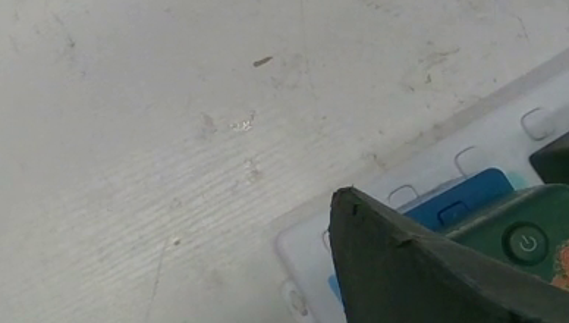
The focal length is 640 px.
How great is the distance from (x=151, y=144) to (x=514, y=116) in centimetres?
20.7

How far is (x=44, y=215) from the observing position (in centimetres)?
38.2

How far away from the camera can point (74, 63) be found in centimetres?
39.6

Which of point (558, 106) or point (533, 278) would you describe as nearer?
point (533, 278)

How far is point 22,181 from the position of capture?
0.384 meters

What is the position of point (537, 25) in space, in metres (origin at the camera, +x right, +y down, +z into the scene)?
(0.150, -0.083, 0.415)

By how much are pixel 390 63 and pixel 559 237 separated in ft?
0.605

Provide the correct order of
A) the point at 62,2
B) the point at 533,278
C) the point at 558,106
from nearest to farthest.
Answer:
the point at 533,278
the point at 558,106
the point at 62,2

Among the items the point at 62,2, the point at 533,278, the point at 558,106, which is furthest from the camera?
the point at 62,2

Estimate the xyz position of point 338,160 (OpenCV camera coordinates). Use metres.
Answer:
(0.030, -0.001, 0.397)

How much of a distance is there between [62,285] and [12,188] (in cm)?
6.9

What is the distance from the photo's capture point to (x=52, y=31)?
1.305ft

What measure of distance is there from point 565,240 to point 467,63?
18.5 centimetres

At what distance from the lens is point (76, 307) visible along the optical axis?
376mm

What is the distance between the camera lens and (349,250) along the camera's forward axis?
139mm

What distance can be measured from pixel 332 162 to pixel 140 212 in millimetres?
121

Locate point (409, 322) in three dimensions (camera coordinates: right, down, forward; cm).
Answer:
(1.9, 2.5, 10.8)

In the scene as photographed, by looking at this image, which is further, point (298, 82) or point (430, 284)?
point (298, 82)

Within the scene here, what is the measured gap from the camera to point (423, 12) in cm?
41.2

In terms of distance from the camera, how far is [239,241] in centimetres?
38.7

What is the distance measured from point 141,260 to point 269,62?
14.6cm

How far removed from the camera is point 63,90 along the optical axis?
1.290 feet

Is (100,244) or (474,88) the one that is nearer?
(100,244)
